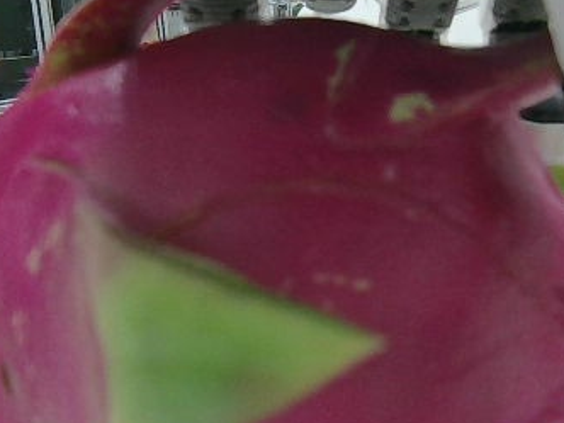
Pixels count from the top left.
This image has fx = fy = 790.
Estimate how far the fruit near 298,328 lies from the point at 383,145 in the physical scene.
2.4 centimetres.

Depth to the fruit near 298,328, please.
9.2 centimetres.

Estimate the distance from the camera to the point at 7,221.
10.6 centimetres.

